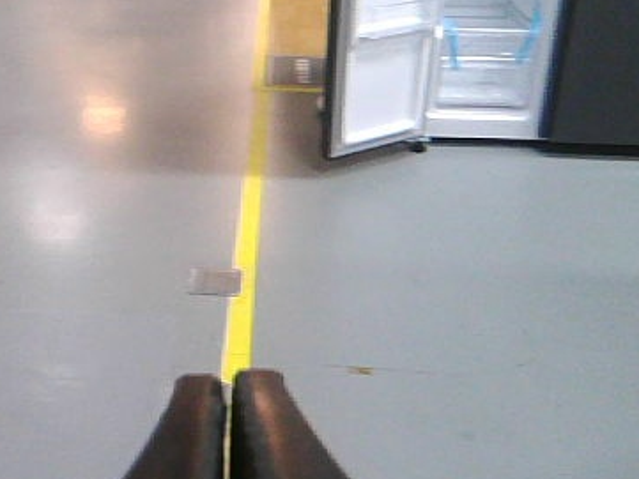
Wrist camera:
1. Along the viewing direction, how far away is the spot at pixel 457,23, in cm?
Approximately 297.7 cm.
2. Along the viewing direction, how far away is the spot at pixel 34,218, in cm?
Approximately 222.1 cm.
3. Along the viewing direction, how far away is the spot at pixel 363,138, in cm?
Approximately 258.0 cm.
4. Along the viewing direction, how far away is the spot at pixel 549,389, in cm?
Approximately 169.6 cm.
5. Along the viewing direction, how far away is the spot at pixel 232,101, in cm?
Approximately 314.0 cm.
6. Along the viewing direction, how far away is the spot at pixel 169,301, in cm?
Approximately 189.1 cm.
